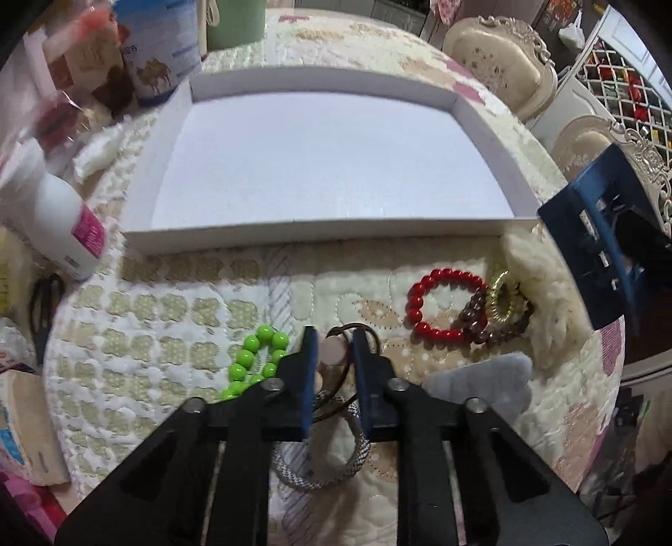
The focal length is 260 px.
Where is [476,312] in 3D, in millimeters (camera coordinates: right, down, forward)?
(96, 25, 152)

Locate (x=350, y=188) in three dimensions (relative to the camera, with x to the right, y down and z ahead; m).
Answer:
(0.014, -0.065, 0.186)

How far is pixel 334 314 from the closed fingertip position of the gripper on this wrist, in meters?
0.024

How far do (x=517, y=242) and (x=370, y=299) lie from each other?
0.122 m

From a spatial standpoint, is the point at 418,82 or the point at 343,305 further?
the point at 418,82

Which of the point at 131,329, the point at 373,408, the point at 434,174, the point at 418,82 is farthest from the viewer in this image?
the point at 418,82

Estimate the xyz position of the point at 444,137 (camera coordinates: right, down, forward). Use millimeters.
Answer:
(125, -154, 241)

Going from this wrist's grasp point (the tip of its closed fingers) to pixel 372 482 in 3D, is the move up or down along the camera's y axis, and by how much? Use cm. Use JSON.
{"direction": "down", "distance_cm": 8.7}

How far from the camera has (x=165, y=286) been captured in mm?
139

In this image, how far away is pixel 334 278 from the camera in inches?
6.29

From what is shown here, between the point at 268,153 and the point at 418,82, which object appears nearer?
the point at 268,153

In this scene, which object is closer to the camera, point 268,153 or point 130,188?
point 130,188

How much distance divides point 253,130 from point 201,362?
194mm

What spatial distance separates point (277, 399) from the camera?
2.97 inches

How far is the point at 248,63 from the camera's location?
0.264m

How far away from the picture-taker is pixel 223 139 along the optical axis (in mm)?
191

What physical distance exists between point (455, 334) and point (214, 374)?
0.148 metres

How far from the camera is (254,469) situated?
0.156ft

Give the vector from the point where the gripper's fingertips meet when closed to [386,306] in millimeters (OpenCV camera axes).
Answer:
(34, -15, 27)

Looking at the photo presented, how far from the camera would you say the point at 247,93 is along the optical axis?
224mm

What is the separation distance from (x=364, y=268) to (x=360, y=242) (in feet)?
0.062

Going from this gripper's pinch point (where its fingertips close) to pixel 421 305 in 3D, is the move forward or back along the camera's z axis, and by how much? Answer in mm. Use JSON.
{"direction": "forward", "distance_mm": 25}

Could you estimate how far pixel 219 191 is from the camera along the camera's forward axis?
16.9 cm

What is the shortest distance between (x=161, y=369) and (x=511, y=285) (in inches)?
9.49

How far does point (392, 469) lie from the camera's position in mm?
119

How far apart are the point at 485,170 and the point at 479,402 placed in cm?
25.9

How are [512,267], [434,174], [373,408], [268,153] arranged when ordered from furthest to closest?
[434,174], [268,153], [512,267], [373,408]
